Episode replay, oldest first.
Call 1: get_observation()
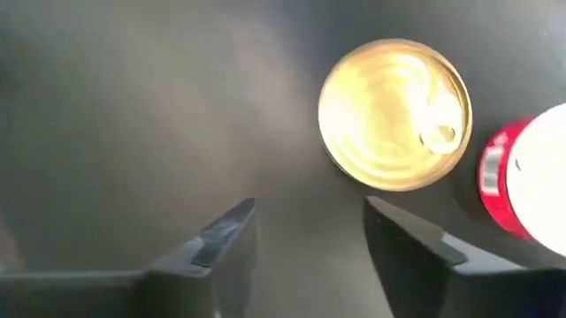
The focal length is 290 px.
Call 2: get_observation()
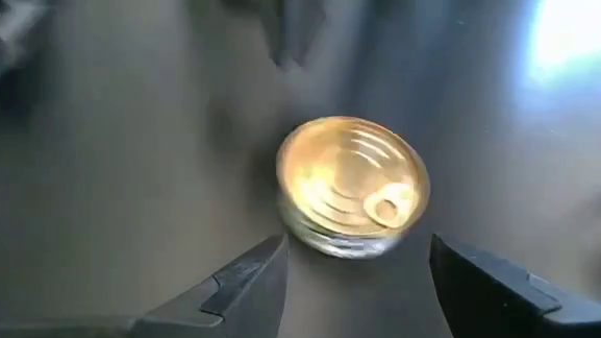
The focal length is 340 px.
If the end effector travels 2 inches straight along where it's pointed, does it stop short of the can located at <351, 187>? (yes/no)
Yes.
